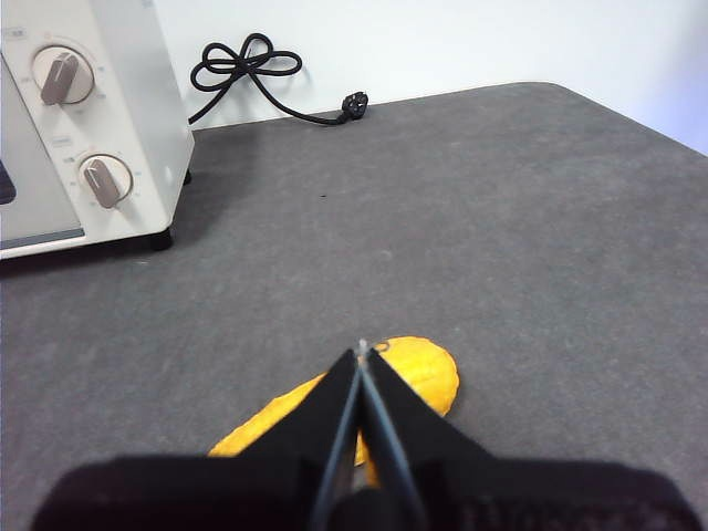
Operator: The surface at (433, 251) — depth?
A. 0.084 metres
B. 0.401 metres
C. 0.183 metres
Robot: B. 0.401 metres
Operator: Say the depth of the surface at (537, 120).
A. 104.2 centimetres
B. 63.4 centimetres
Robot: B. 63.4 centimetres
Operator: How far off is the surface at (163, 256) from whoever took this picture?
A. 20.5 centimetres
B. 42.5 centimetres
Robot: B. 42.5 centimetres
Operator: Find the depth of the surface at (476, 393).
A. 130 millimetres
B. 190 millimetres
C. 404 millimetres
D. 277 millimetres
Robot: D. 277 millimetres
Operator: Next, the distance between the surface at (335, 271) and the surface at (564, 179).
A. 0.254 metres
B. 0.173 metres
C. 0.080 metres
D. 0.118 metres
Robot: A. 0.254 metres
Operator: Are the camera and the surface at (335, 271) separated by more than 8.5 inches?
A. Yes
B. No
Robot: A. Yes
